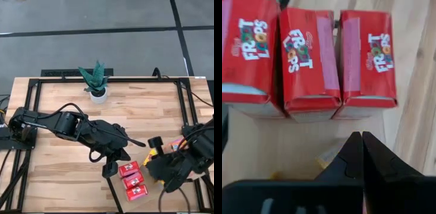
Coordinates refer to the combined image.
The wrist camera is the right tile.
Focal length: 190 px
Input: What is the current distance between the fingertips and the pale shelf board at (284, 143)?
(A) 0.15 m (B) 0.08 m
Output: (A) 0.15 m
